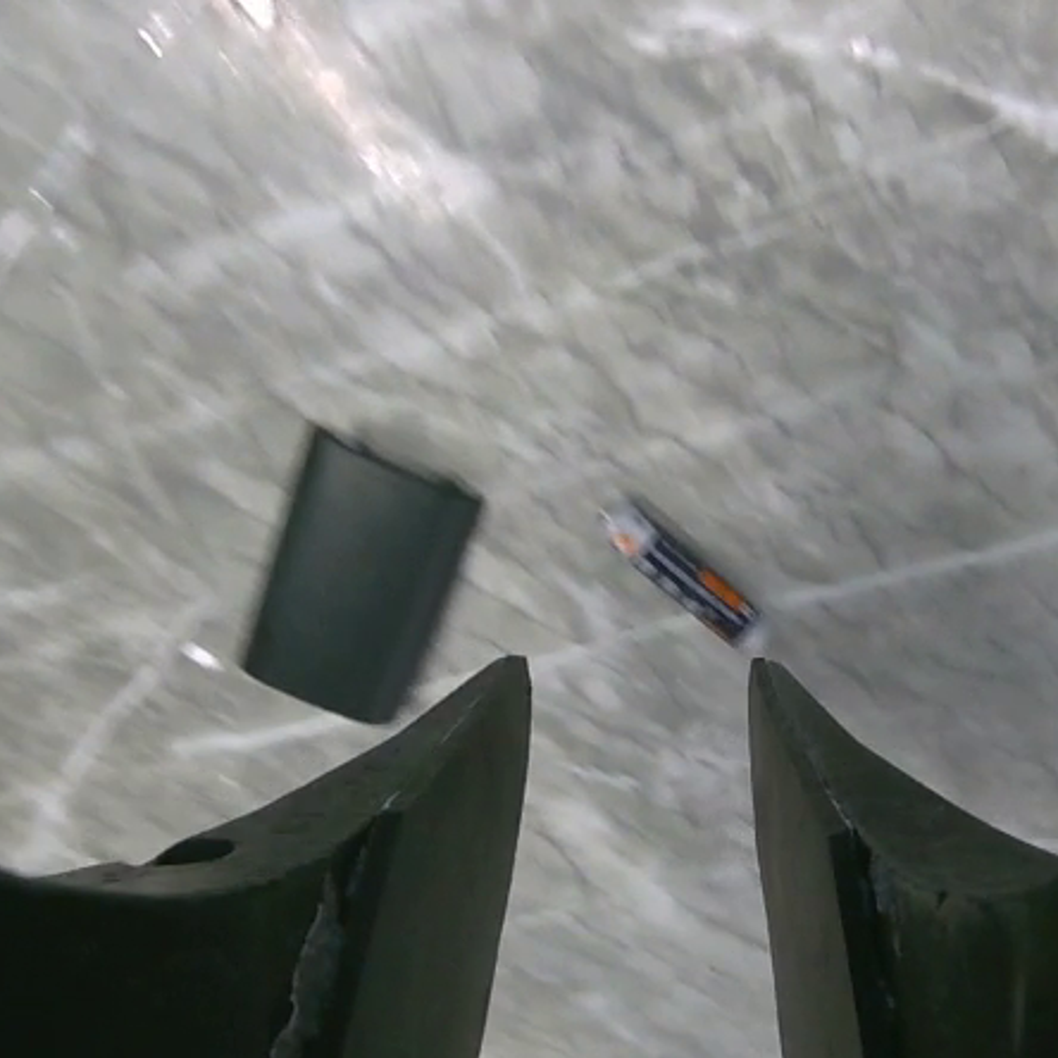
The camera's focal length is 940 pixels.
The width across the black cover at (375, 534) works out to 3.7 centimetres.
